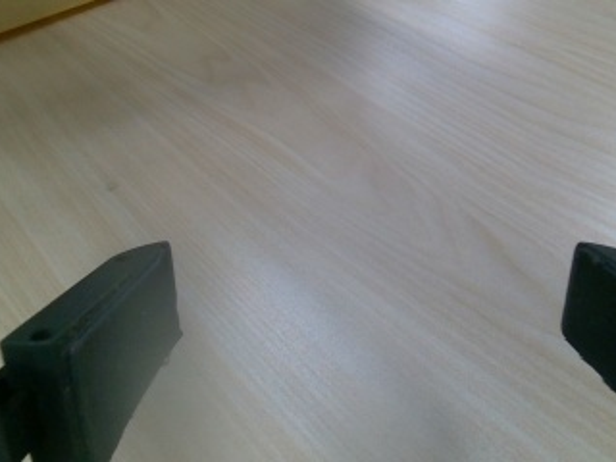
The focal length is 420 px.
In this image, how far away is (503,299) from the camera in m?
0.169

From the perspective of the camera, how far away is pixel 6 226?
20.2 cm

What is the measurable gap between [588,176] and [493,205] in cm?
5.6

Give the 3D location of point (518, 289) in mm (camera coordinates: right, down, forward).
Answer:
(89, 25, 171)

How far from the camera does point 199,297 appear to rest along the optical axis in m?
0.177

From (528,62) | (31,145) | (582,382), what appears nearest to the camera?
(582,382)

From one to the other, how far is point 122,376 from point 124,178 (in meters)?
0.168

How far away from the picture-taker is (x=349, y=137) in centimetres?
22.7

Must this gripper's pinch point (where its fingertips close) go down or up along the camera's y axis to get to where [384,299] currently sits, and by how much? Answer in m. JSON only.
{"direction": "down", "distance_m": 0.022}

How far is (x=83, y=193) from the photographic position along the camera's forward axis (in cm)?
21.2

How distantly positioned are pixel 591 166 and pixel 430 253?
10.5cm

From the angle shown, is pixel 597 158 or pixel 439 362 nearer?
pixel 439 362

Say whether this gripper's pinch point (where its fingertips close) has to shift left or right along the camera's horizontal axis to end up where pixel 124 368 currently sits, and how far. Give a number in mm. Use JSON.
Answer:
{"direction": "left", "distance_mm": 46}

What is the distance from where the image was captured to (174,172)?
0.218 meters

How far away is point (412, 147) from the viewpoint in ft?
0.724

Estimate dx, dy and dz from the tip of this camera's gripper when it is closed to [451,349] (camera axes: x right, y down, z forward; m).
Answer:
(0.040, 0.039, 0.046)

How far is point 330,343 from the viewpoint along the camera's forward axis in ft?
0.532

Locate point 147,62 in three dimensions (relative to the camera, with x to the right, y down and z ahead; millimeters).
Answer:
(-103, -109, 275)

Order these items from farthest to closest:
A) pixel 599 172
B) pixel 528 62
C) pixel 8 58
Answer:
1. pixel 8 58
2. pixel 528 62
3. pixel 599 172

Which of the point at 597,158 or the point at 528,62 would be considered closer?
the point at 597,158

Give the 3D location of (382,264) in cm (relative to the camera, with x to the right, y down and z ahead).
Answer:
(3.3, 1.5, 18.1)

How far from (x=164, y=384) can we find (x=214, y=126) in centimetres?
14.1

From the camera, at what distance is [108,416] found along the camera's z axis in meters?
0.066

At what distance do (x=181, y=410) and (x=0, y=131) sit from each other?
0.195 metres

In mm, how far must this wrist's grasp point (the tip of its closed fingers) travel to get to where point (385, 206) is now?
92

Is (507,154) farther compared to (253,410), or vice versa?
(507,154)

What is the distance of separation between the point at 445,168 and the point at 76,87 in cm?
22.5
